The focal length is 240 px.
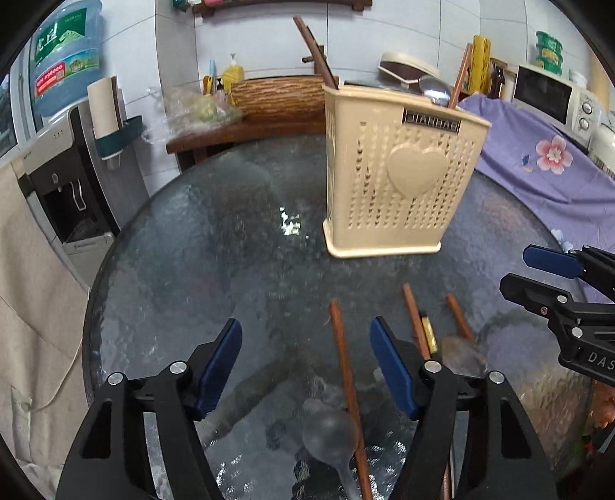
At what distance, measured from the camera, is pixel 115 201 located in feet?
1.772

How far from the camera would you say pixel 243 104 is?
2.038ft

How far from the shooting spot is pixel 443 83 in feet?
0.562

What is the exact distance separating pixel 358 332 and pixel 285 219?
16.3 centimetres

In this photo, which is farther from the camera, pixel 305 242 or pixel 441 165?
pixel 305 242

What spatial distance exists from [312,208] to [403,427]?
26.0cm

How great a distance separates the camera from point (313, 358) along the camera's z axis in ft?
0.541

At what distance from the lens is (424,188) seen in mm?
180

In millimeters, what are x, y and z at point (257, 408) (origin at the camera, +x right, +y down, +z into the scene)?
(-34, 104, 138)

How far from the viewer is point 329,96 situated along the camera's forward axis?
143 mm

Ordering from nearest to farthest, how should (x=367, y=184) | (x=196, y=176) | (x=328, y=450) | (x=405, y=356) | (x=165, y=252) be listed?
(x=405, y=356) → (x=328, y=450) → (x=367, y=184) → (x=165, y=252) → (x=196, y=176)

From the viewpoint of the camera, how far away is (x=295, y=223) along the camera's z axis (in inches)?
10.93

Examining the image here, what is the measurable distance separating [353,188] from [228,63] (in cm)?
104.9

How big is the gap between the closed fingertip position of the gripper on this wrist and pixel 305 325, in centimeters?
5.8

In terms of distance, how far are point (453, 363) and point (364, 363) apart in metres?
0.077

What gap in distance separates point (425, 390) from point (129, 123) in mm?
797

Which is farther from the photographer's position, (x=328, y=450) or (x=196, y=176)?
(x=196, y=176)

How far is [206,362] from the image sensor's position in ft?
0.252

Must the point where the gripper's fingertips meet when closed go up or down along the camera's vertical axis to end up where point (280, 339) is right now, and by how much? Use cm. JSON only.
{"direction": "down", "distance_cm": 2.9}

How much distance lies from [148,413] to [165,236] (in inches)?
8.50

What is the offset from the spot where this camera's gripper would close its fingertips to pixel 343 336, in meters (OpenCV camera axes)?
(0.029, 0.026, 0.047)

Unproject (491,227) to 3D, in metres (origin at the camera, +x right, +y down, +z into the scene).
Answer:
(0.284, -0.048, 0.281)

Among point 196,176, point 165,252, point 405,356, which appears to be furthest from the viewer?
point 196,176

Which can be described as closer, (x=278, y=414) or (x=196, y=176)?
(x=278, y=414)

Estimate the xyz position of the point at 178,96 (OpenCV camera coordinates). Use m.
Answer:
(-0.417, -0.523, 0.542)

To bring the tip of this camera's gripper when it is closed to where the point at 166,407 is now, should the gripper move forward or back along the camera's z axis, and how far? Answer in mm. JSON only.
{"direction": "back", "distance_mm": 80}

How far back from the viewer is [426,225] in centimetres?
21.4
